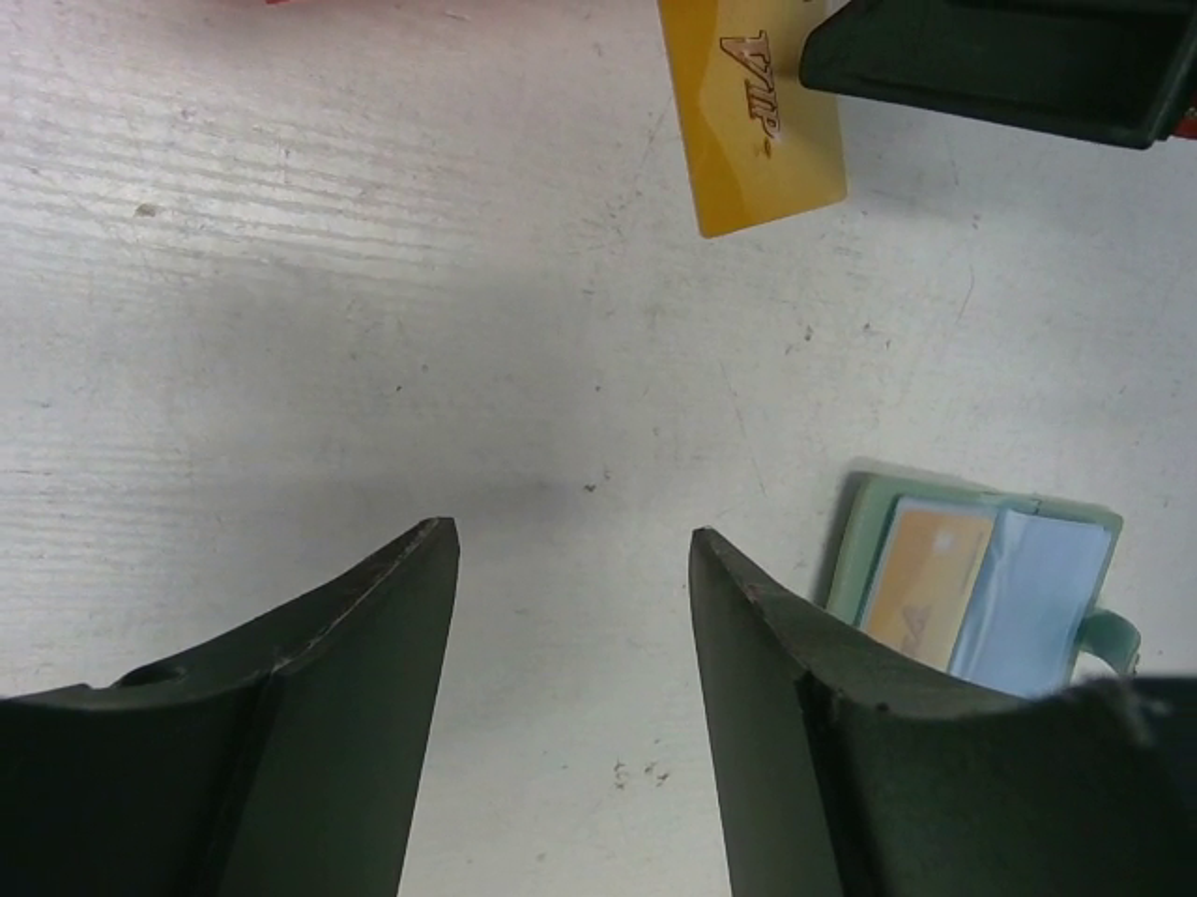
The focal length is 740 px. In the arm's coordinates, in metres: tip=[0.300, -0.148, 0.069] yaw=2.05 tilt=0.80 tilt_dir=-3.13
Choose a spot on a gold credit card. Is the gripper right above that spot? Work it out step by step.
Gold credit card: at (932, 555)
Going straight down, the gripper lands at: (491, 483)
Error right in the image ≈ 0.154 m
Error up in the image ≈ -0.037 m
Image right, in the arm's axes = (cos(yaw), sin(yaw)) = (cos(2.05), sin(2.05)) = (-0.461, 0.887)
Image up, in the arm's axes = (-sin(yaw), cos(yaw)) = (-0.887, -0.461)
Move = error right * image right + error up * image up = 0.154 * (-0.461, 0.887) + (-0.037) * (-0.887, -0.461) = (-0.038, 0.154) m
Goal = tip + move = (0.300, -0.148) + (-0.038, 0.154) = (0.262, 0.006) m
Length of the move = sqrt((-0.038)^2 + 0.154^2) = 0.159 m
Lined up (within 0.02 m)? 0.159 >= 0.02, so no
